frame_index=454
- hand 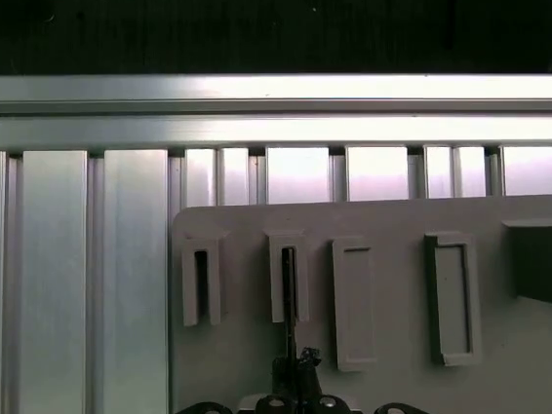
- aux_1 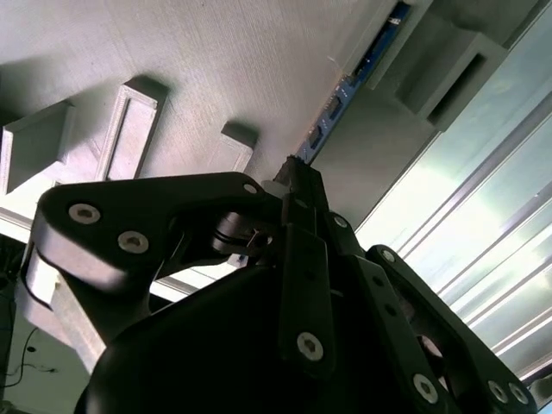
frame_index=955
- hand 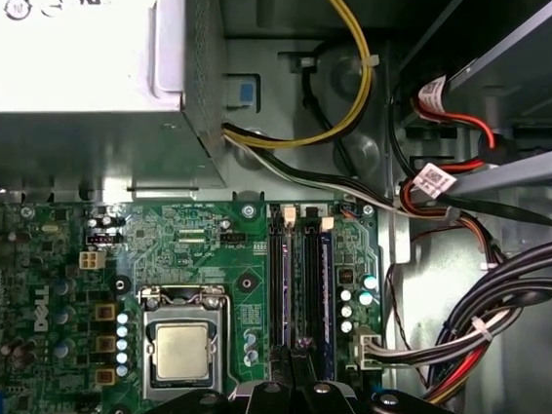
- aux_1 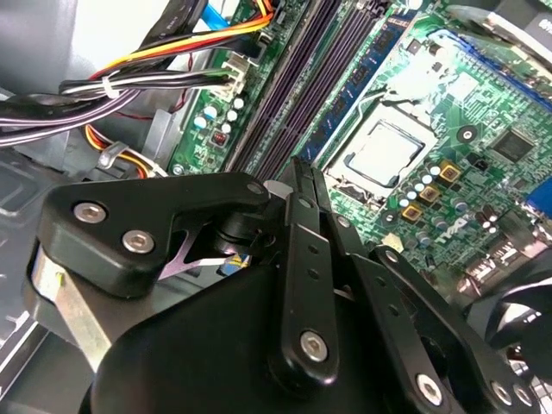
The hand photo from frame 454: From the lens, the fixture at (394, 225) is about 18.4 centimeters away.
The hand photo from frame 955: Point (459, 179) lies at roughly 16.6 centimeters from the camera.
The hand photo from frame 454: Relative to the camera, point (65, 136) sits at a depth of 18.5 centimeters.
